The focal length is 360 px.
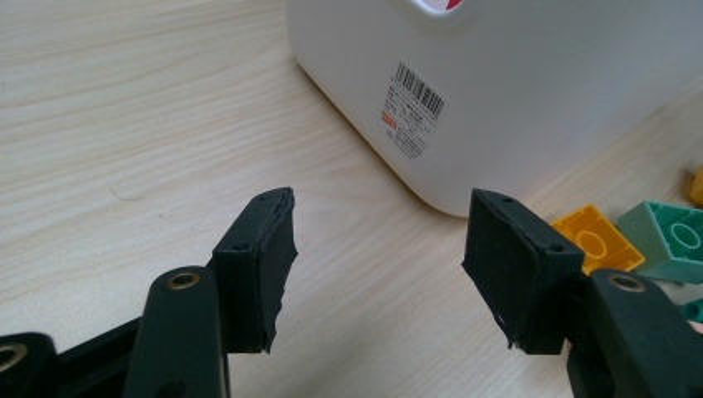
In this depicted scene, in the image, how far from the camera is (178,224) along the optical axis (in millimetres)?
154

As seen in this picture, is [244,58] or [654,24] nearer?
[654,24]

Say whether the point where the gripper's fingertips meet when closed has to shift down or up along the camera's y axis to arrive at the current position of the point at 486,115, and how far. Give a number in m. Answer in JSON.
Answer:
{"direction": "up", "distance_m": 0.035}

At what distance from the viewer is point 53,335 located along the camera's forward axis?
0.407ft

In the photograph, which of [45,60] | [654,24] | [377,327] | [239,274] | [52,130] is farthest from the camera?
[45,60]

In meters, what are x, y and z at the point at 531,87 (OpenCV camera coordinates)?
(0.053, -0.033, 0.106)

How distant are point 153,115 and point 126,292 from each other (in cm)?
9.6

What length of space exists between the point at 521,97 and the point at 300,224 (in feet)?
0.33

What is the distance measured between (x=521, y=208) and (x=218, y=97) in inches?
6.77

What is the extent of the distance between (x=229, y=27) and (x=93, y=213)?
0.15m

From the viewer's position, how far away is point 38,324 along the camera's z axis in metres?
0.13

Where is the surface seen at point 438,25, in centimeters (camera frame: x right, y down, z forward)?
(2.7, -5.4, 11.2)

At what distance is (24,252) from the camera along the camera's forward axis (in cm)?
13.8

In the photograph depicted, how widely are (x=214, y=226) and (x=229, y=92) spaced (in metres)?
0.09

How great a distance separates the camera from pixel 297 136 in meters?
0.19

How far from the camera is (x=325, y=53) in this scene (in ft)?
0.58

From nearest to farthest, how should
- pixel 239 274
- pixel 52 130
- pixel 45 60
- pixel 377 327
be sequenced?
1. pixel 239 274
2. pixel 377 327
3. pixel 52 130
4. pixel 45 60

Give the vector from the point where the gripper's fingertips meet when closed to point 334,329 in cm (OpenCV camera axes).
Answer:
(-1.6, 4.3, 2.6)

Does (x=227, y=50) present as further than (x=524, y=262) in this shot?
Yes

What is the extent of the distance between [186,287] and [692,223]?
223 mm

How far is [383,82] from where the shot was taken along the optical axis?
0.482 feet

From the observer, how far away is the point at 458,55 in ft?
0.37

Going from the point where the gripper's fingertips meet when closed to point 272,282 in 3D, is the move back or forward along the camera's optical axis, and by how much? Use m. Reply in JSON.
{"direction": "back", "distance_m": 0.034}

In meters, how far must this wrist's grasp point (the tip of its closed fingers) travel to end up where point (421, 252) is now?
0.06

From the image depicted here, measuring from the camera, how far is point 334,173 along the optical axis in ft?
0.60

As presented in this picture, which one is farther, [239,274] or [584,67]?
[584,67]

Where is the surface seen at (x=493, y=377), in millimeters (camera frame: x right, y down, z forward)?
(55, 69, 138)
